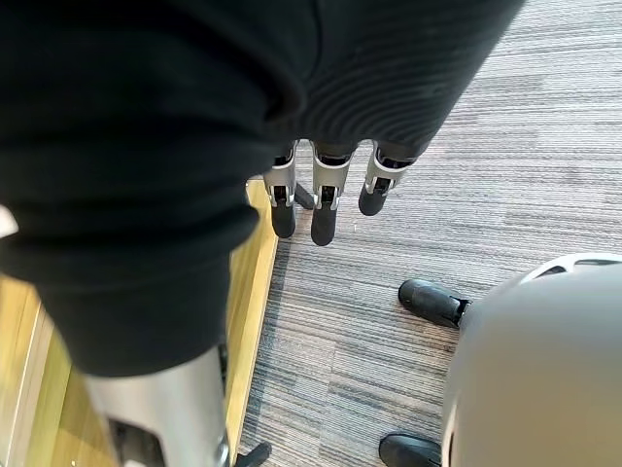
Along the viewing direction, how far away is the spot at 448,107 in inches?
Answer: ~2.9 inches
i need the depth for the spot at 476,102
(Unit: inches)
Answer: ~21.5 inches
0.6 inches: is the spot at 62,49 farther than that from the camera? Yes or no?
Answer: yes
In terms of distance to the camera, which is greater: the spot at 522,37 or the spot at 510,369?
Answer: the spot at 522,37
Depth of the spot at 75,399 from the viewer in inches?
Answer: ~11.1 inches
